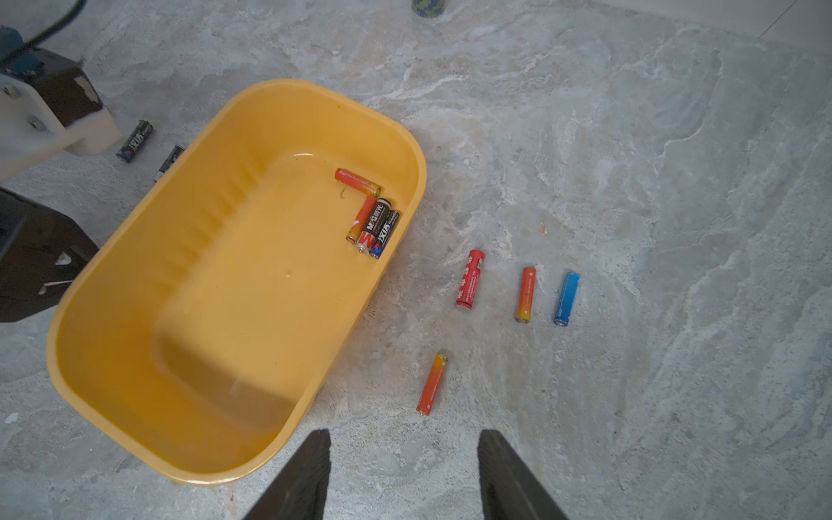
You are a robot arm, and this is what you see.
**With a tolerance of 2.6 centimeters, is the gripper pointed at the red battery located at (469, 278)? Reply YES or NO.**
NO.

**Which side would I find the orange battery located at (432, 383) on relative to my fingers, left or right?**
Right.

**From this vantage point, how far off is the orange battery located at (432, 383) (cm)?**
22.2 centimeters.

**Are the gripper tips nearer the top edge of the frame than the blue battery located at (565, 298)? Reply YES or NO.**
NO.

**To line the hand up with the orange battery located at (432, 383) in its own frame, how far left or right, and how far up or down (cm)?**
2.1 centimeters to the right and 8.0 centimeters down.

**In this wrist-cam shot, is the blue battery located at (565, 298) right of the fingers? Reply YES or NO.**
YES.

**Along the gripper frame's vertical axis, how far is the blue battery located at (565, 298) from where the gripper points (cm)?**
3.6 centimeters down.

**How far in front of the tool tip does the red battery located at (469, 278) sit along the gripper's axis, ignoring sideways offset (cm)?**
15.4 centimeters.

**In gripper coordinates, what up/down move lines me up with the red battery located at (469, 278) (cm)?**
2.3 centimeters down.

